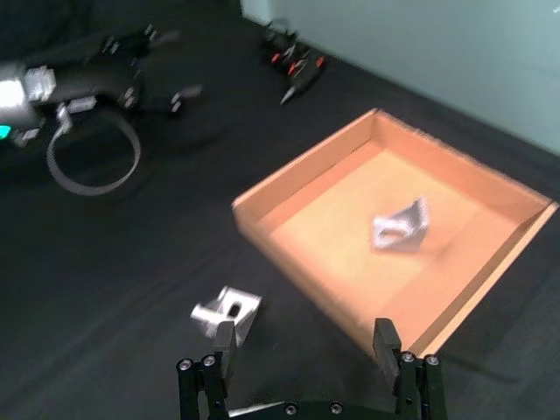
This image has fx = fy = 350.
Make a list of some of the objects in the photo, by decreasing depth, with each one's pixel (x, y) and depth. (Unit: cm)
black red tool: [281, 47], 51.2 cm
cardboard box: [312, 216], 34.9 cm
silver metal bracket: [405, 230], 32.1 cm
silver metal bracket: [238, 306], 29.3 cm

